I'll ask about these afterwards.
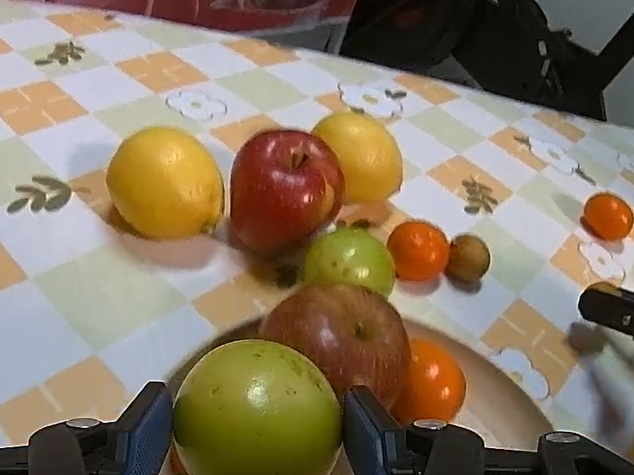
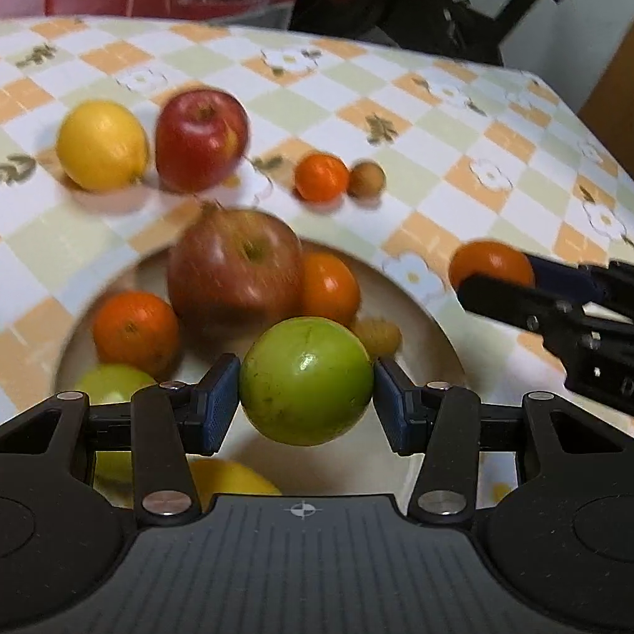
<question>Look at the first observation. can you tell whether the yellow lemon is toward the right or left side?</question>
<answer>left</answer>
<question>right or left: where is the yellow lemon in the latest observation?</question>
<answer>left</answer>
